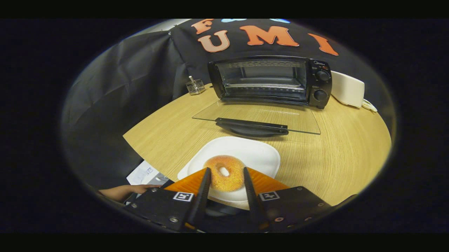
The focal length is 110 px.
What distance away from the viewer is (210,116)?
0.384m

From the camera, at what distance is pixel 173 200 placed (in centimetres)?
6.3

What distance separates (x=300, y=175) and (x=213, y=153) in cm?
17.6

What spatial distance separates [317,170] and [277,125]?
0.129 m

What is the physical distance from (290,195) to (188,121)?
0.395 m

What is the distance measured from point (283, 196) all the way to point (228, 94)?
0.409 m

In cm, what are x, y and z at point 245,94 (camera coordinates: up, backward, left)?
(14.2, -37.4, -6.3)

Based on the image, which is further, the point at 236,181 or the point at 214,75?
the point at 214,75

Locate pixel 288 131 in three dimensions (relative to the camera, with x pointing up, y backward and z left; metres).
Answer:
(-0.003, -0.206, -0.121)

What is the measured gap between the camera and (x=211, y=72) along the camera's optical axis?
0.346 meters

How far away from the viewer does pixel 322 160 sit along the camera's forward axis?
0.501ft

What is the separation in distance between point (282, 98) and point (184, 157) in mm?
328

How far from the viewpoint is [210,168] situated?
0.476ft

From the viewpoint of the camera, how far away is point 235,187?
12.7 cm

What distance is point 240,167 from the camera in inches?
5.83

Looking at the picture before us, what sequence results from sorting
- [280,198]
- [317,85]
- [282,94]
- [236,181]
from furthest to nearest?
[282,94]
[317,85]
[236,181]
[280,198]

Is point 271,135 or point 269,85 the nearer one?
point 271,135

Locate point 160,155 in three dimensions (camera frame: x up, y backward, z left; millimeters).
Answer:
(-80, -278, 191)

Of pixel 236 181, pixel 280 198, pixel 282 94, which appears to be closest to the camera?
pixel 280 198

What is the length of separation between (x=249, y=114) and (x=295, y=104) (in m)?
0.144

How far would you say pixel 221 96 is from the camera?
0.416 m

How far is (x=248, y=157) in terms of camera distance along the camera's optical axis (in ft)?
0.677

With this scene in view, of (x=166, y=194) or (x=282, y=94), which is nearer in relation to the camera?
(x=166, y=194)
